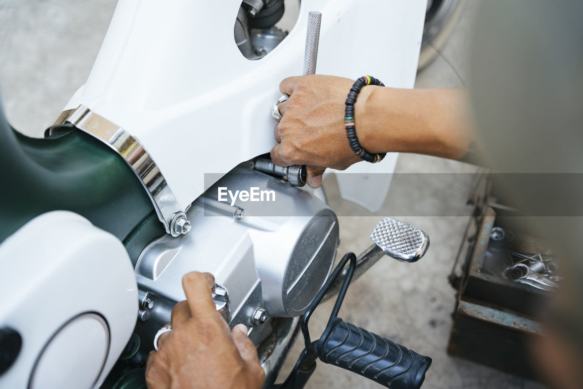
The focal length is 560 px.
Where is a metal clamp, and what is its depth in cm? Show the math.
Position in the image: (135, 162)
Opposite edges: (79, 106), (190, 226)
Apparent size = √((190 - 79)² + (226 - 106)²) = 163 px
True size ≈ 14.8 cm
Depth = focal length · true size / apparent size = 560 · 14.8 / 163 = 50.8 cm
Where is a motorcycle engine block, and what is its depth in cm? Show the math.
Position in the image: (243, 253)
Opposite edges: (140, 289), (336, 218)
Apparent size = √((336 - 140)² + (289 - 218)²) = 208 px
True size ≈ 21.1 cm
Depth = focal length · true size / apparent size = 560 · 21.1 / 208 = 56.8 cm
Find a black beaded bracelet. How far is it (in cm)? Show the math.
Position in the image: (351, 120)
Opposite edges: (357, 80), (361, 158)
Apparent size = √((361 - 357)² + (158 - 80)²) = 78 px
True size ≈ 7.9 cm
Depth = focal length · true size / apparent size = 560 · 7.9 / 78 = 56.7 cm
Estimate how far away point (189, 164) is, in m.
0.55
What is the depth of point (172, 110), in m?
0.54
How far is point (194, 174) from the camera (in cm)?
55.1
